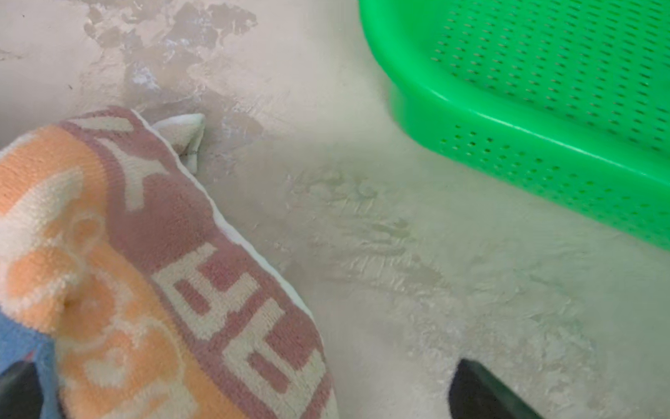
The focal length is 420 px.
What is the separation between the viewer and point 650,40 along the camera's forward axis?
0.310 m

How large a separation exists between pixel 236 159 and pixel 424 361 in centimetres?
14.4

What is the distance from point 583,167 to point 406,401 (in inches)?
5.14

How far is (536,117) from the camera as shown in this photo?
17.2 centimetres

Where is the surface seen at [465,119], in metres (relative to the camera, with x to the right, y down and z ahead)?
(0.048, -0.033, 0.172)

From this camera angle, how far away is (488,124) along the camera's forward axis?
0.562 feet

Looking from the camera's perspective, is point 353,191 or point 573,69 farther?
point 573,69

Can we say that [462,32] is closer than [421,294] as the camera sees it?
No

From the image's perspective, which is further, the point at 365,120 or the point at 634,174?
the point at 365,120

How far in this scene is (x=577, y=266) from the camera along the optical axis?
0.265 m

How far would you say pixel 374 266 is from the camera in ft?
0.818

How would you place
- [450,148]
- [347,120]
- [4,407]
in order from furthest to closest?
[347,120], [450,148], [4,407]

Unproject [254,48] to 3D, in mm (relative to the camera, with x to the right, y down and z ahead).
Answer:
(-56, -105, 279)

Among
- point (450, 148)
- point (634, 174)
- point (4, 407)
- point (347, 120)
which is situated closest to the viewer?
point (4, 407)

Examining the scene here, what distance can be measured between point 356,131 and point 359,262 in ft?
0.251

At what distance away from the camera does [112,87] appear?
25.7cm

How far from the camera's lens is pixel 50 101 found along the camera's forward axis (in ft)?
0.815

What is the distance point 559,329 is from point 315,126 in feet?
0.532

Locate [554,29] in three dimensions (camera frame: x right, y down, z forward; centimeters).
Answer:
(14.1, -11.4, 30.3)

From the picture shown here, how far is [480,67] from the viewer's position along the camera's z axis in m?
0.289

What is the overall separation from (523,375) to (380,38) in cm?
17.2

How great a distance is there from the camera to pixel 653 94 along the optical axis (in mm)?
298

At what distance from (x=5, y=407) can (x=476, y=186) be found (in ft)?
0.811
